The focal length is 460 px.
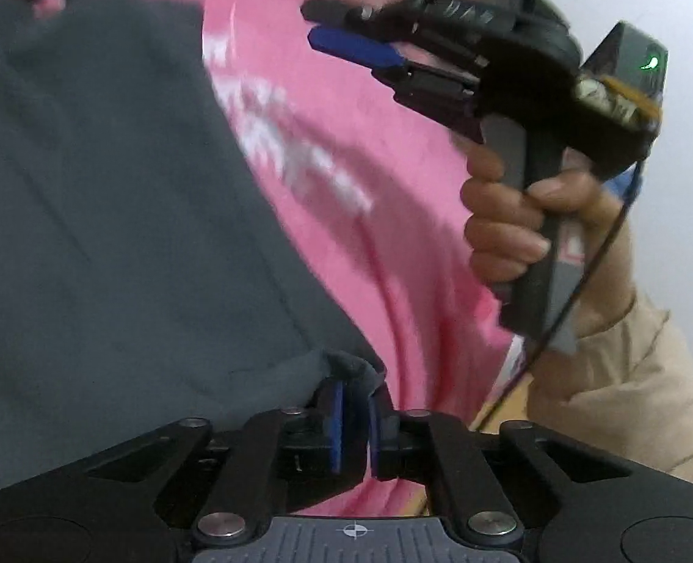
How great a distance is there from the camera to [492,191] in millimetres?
217

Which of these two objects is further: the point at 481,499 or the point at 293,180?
the point at 293,180

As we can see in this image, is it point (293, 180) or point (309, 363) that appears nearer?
point (309, 363)

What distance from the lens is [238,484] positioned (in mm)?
72

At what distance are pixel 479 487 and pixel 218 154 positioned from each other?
0.170 m

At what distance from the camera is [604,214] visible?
8.01 inches

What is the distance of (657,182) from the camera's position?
1.133 m

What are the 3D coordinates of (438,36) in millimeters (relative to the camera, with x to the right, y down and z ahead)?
(41, -111, 184)

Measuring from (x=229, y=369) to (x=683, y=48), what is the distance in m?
1.522

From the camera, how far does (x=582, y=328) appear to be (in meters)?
0.246

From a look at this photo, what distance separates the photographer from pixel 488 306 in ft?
0.996

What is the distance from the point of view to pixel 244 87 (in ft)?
0.845

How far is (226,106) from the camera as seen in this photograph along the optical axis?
0.234m

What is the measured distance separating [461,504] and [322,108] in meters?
0.290

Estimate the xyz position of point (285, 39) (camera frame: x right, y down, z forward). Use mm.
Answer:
(-52, -202, 341)

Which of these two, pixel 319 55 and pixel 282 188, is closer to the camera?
pixel 282 188

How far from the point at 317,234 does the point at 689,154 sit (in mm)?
1373
